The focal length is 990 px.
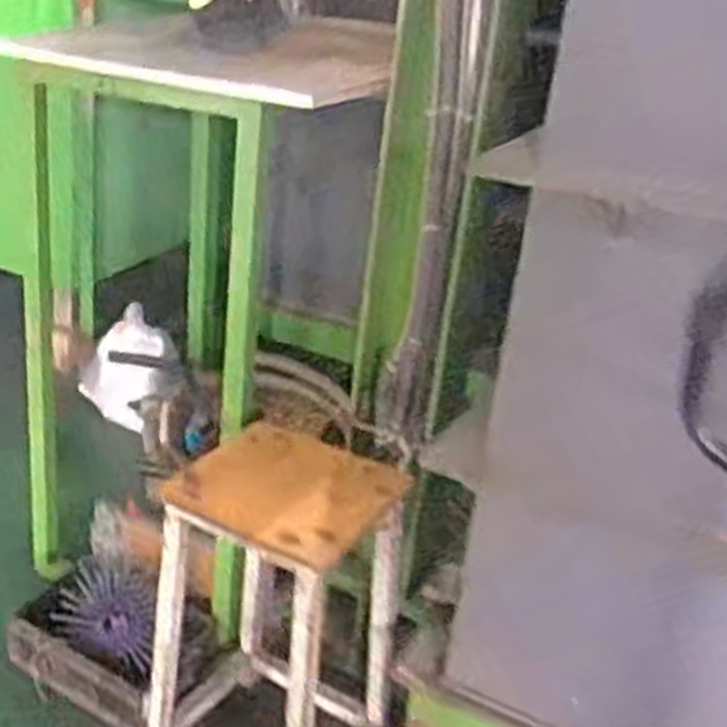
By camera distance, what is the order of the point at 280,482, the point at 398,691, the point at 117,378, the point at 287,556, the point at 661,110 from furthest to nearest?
the point at 117,378 > the point at 398,691 > the point at 280,482 > the point at 287,556 > the point at 661,110

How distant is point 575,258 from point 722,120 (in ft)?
0.712

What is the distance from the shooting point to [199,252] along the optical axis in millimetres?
2499

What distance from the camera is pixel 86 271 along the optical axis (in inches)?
111.85

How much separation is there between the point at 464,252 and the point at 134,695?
3.337 feet

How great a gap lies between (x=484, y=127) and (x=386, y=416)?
547 millimetres

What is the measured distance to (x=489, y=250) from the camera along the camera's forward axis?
1517 millimetres

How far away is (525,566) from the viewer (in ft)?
5.055

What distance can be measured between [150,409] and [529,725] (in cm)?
112.3

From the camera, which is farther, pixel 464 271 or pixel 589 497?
pixel 464 271

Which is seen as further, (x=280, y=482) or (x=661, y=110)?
(x=280, y=482)

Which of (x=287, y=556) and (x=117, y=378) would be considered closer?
(x=287, y=556)

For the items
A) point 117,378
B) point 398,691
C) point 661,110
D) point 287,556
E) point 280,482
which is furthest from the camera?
point 117,378

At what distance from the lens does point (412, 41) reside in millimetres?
1479

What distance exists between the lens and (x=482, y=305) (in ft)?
5.143

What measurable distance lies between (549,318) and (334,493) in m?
0.443

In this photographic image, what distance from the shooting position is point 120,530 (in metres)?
2.031

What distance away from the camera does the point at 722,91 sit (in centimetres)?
120.8

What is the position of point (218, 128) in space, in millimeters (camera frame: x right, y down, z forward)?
(-349, -558, 2306)

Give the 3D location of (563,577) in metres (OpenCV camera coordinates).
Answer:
(0.271, 0.304, 1.508)

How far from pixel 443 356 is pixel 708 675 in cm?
57.7

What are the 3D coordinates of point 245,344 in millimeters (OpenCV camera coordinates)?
(-217, -34, 1763)

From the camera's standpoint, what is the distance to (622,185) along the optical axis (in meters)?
1.188
